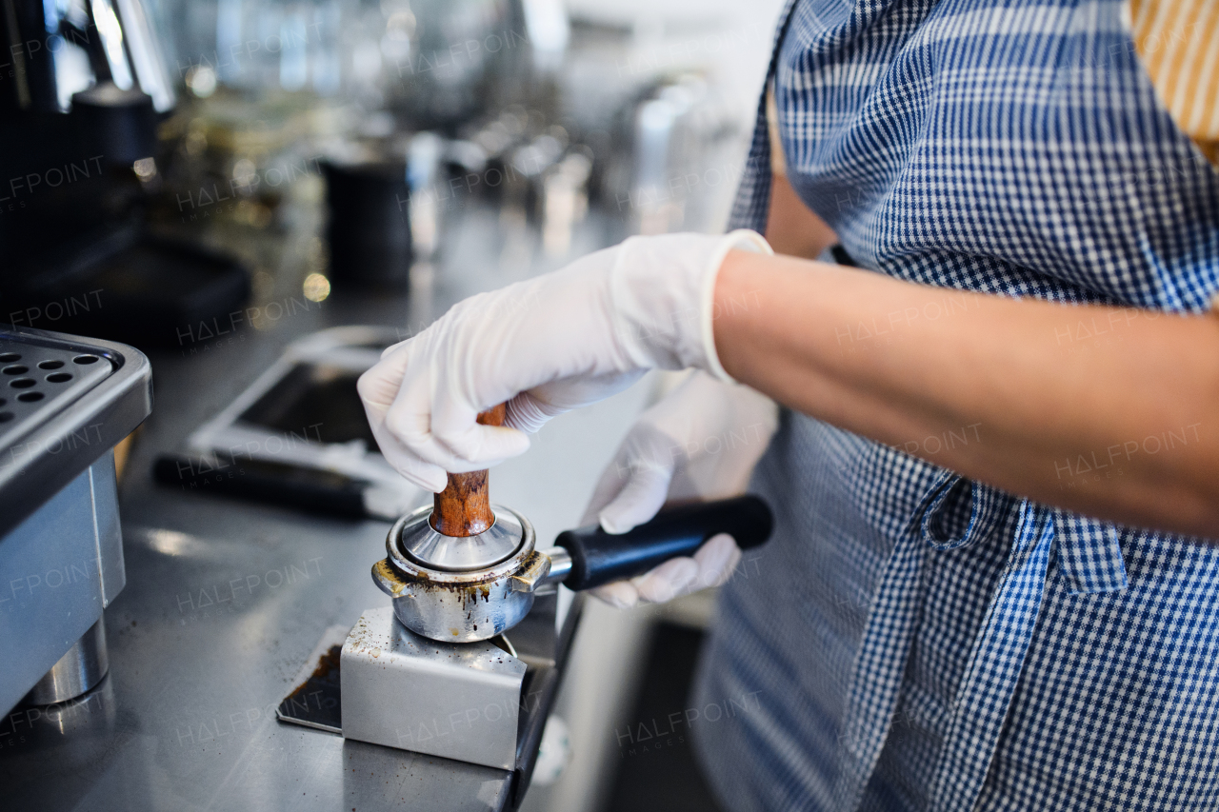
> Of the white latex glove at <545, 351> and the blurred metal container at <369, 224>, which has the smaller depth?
the white latex glove
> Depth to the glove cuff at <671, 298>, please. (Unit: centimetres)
approximately 47.9 cm
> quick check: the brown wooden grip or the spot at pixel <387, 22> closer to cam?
the brown wooden grip
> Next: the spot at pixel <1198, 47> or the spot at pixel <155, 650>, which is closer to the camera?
the spot at pixel <1198, 47>
